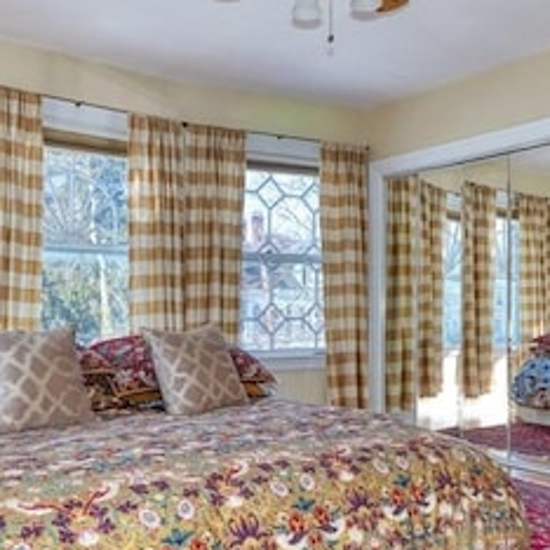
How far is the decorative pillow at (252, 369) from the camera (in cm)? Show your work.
Edges: (236, 346), (257, 399)
Real size ≈ 30.8 cm
Size in pixels = √((257 − 236)² + (399 − 346)²) = 57 px
Focal length ≈ 670 px
Distance = focal length × real size ÷ size in pixels = 670 × 30.8 ÷ 57 = 362.0 cm
